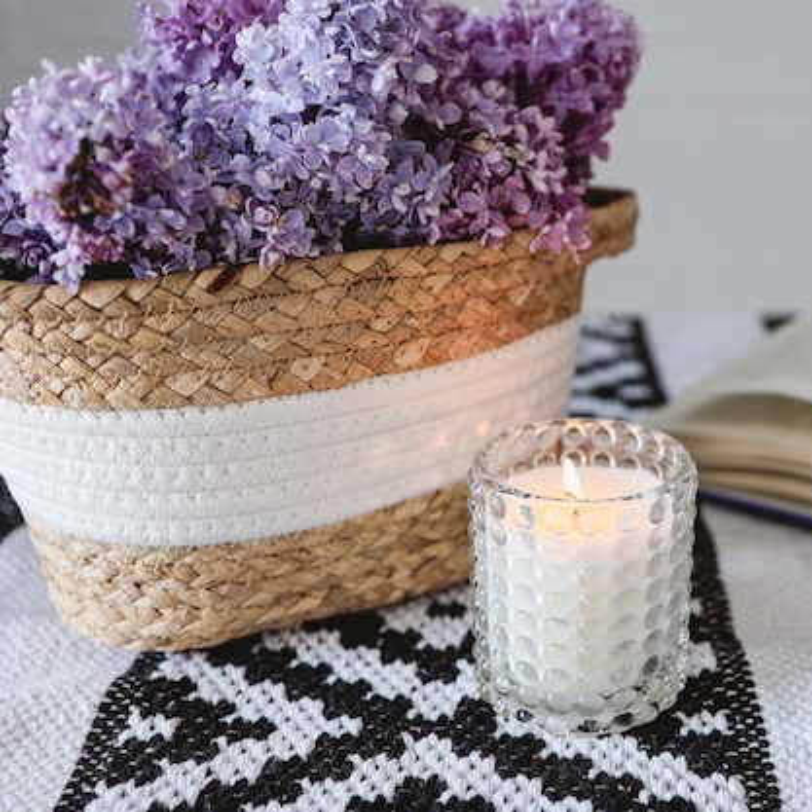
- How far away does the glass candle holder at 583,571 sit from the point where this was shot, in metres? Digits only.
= 0.589
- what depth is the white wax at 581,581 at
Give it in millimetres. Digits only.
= 590
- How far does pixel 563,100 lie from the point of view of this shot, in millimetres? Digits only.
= 661
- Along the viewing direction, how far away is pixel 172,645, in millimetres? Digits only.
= 638
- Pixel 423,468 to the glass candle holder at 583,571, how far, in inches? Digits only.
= 3.8
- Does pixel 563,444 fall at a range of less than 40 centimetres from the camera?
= No.
